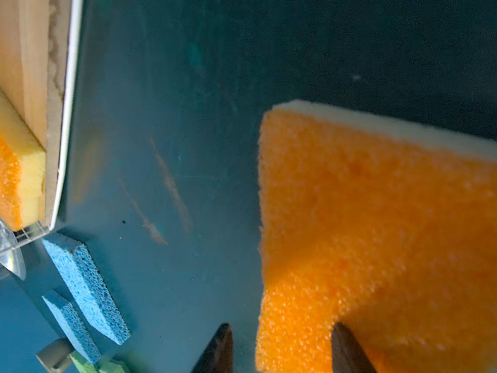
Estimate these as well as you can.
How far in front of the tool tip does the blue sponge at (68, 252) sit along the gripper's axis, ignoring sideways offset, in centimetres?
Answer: 13.1
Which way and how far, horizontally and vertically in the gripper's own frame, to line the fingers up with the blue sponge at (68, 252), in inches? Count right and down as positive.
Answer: (-7.7, 2.9)
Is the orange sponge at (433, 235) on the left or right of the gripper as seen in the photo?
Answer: right
